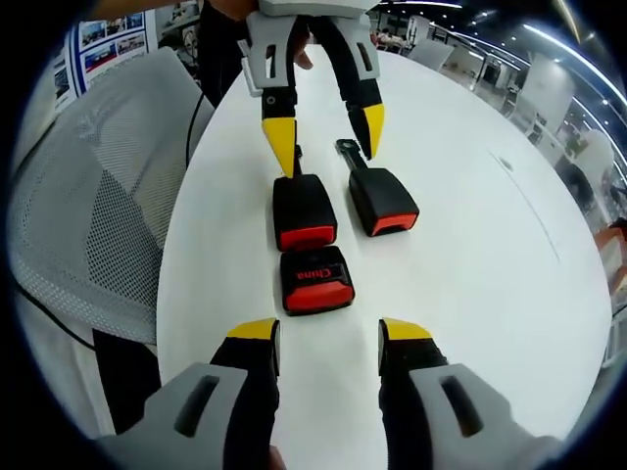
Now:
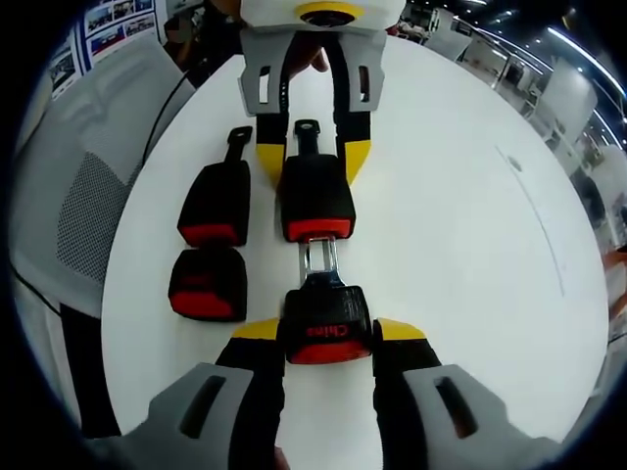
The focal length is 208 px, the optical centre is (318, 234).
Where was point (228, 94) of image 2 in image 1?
[254, 112]
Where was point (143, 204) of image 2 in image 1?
[197, 214]
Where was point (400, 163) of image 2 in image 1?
[423, 174]
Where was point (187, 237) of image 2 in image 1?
[280, 239]
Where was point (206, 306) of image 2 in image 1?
[321, 294]
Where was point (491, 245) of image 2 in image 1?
[495, 231]
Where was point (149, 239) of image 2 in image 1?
[216, 247]
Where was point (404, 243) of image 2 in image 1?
[438, 234]
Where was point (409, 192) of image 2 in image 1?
[434, 196]
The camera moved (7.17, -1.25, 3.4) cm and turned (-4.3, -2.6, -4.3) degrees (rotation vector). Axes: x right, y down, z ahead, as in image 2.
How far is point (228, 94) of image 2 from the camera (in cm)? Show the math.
In image 1: (254, 112)
Lens distortion: too large to triangulate
Depth by eye ≈ 28.3 cm
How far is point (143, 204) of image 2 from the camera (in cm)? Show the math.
In image 1: (197, 214)
Lens distortion: too large to triangulate
Depth by eye ≈ 16.5 cm
